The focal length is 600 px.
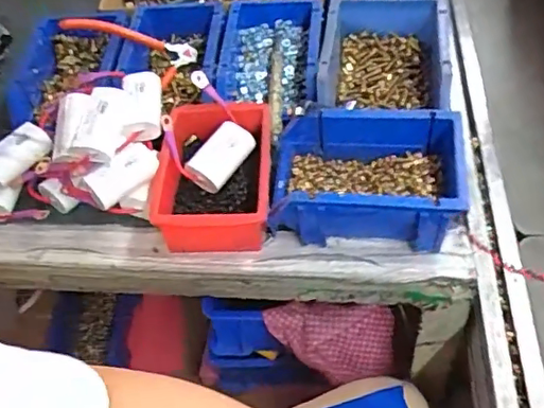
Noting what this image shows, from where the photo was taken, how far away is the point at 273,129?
55.3 cm

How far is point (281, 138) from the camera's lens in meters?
0.555

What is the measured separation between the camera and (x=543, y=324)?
486mm

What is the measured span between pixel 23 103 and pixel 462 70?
0.492 m

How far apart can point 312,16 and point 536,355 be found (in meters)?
0.398

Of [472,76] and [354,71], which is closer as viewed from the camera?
[354,71]

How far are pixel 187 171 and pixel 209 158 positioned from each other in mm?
24

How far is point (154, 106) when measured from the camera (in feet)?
1.850

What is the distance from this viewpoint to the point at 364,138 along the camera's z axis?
20.92 inches

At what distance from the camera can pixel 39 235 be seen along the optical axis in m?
0.561

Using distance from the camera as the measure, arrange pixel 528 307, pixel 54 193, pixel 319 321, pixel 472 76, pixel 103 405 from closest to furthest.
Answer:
pixel 103 405, pixel 528 307, pixel 54 193, pixel 319 321, pixel 472 76

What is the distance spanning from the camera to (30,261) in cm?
53.5

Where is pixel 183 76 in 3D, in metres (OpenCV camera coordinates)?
(-0.094, -0.136, 0.633)

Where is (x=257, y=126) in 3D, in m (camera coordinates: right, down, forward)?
(-0.014, -0.075, 0.574)

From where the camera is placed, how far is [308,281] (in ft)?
1.674

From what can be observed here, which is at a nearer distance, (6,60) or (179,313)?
(6,60)

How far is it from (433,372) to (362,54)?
1.108ft

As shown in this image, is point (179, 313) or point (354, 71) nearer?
point (354, 71)

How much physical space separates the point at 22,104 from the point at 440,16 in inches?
17.35

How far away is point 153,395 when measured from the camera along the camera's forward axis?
1.171 feet

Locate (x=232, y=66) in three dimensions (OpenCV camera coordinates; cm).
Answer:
(-4.3, -15.1, 65.0)

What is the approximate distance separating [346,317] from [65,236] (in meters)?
0.287

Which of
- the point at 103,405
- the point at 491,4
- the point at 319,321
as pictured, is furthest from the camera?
the point at 491,4
